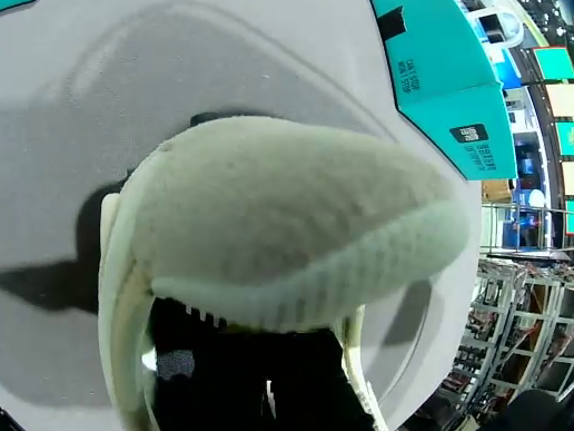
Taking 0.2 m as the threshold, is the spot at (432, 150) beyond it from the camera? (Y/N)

Y

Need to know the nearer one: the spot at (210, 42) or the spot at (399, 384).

spot at (210, 42)

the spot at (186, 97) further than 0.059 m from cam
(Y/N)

Y

